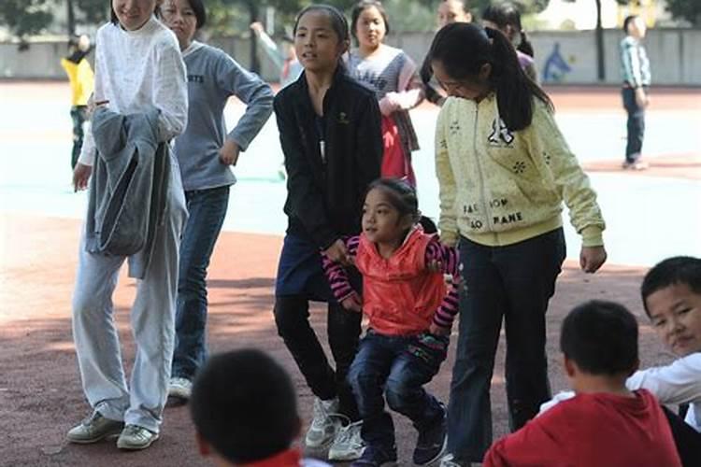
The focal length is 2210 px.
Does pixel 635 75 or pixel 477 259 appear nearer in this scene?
pixel 477 259

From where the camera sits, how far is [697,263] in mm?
6923

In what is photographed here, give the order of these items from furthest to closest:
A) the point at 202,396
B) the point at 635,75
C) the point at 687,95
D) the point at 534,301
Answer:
1. the point at 687,95
2. the point at 635,75
3. the point at 534,301
4. the point at 202,396

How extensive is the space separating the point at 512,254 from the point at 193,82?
2939 millimetres

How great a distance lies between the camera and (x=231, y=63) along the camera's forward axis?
1074cm

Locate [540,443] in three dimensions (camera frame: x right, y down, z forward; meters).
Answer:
(0.50, 0.55, 5.76)

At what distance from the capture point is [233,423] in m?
4.46

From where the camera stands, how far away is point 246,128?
33.4 ft

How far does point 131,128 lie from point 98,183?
0.35 meters

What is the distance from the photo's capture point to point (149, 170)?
9.04m

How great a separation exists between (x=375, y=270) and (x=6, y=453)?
1890mm

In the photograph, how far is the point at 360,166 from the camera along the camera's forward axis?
899 cm

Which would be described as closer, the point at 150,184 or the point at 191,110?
the point at 150,184

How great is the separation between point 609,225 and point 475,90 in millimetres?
11930

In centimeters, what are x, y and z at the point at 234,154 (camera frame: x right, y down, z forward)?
(-53, -36, 1006)

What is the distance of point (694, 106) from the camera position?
5199cm

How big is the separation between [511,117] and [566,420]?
2545mm

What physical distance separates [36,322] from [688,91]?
55311mm

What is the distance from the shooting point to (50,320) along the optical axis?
1410 centimetres

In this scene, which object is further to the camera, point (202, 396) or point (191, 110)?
point (191, 110)

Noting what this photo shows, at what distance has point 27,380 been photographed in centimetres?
1146

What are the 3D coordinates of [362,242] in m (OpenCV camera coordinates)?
(0.05, 0.04, 8.78)

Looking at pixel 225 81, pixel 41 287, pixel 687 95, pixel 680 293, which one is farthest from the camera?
pixel 687 95
